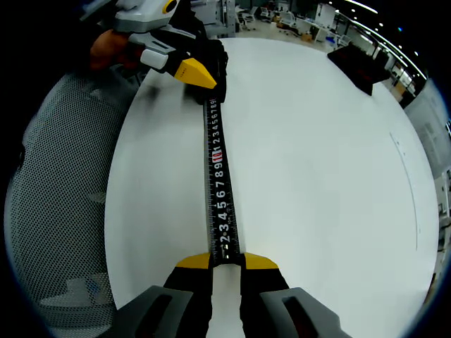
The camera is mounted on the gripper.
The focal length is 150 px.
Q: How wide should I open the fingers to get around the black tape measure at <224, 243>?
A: I'd put it at 0.8 inches.
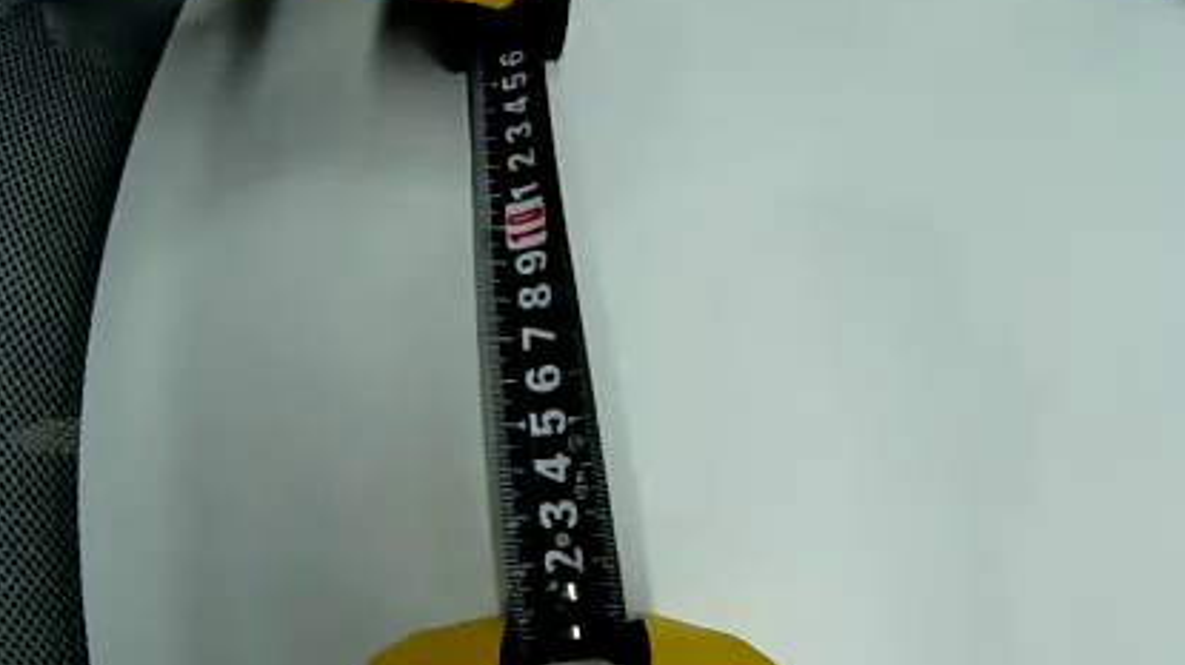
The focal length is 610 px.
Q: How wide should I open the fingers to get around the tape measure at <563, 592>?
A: I'd put it at 0.9 inches.
